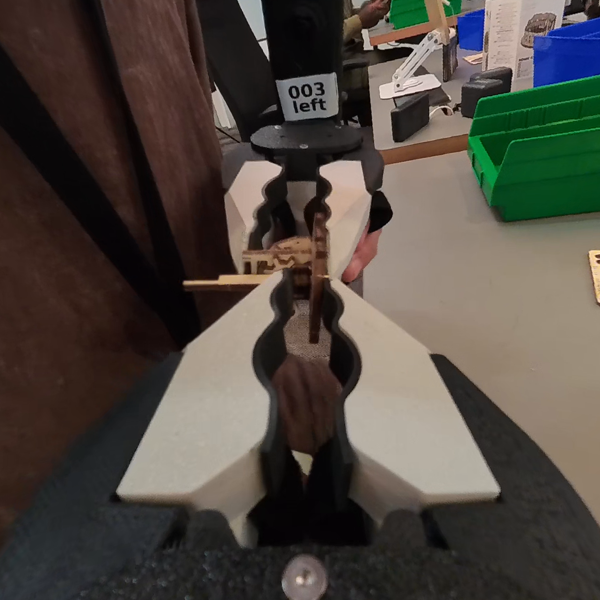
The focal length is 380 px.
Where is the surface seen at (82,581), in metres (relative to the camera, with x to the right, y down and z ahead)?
(-0.030, 0.040, 0.052)

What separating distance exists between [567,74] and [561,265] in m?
0.566

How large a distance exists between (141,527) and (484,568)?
51 millimetres

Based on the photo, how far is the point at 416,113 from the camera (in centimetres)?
77.4

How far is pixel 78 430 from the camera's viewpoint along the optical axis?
16.9 cm

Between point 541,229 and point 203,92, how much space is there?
0.400m

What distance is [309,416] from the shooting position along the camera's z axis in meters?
0.307

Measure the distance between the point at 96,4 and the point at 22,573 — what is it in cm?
21.0

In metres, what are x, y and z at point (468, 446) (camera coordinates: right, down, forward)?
(0.032, 0.028, 0.069)

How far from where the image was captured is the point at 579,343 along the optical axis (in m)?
0.304

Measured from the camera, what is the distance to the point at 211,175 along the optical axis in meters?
0.267

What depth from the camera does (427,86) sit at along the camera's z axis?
1105 millimetres

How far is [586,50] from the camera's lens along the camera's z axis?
2.164 feet

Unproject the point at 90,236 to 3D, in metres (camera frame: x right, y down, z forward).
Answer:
(-0.097, -0.029, 0.181)

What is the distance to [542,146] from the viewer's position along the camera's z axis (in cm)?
40.8

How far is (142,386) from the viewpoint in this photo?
8.6 cm
